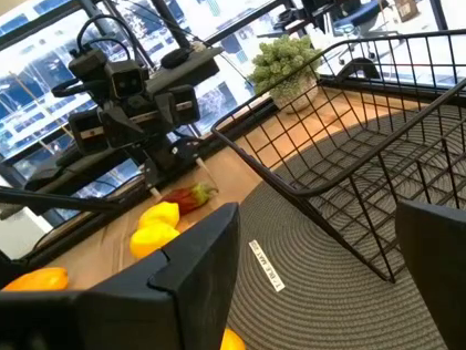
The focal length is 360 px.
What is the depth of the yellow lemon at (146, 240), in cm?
47.2
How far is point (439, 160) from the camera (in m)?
0.394
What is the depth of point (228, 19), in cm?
283.5
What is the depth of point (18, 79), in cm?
262.2
